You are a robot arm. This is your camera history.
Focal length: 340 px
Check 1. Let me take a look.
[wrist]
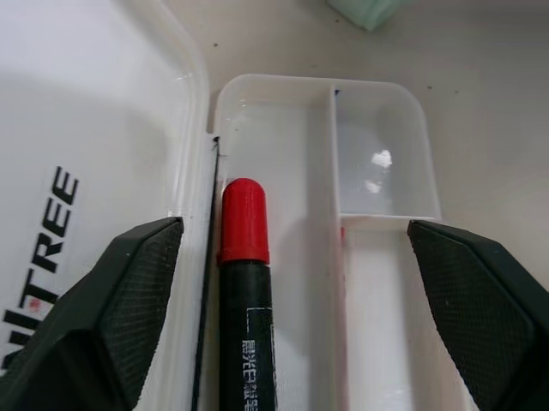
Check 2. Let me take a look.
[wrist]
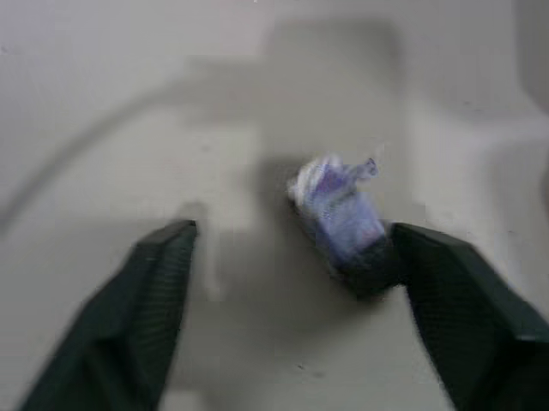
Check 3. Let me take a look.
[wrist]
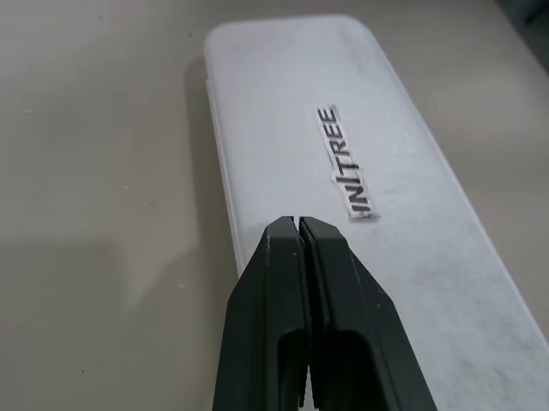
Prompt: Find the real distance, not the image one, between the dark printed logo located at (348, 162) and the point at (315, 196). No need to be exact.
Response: Approx. 2 cm

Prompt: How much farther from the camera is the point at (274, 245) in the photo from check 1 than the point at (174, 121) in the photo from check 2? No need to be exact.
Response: 2 cm

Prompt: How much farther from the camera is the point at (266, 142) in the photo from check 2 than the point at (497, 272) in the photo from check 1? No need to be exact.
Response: 4 cm

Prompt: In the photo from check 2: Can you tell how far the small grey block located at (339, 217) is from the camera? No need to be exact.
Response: Approx. 9 cm

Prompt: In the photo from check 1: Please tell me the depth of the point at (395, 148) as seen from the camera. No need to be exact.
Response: Approx. 15 cm

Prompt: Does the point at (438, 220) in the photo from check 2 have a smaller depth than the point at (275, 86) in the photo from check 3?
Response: Yes

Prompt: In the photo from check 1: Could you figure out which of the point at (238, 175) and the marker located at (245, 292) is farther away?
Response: The point at (238, 175)

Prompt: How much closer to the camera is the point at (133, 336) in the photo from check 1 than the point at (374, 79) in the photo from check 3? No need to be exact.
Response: 8 cm

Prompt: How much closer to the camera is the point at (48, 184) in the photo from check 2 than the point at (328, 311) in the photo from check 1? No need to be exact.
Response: 2 cm

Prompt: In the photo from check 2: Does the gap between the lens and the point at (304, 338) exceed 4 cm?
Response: Yes

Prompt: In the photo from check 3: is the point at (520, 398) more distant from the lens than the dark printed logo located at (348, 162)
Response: No

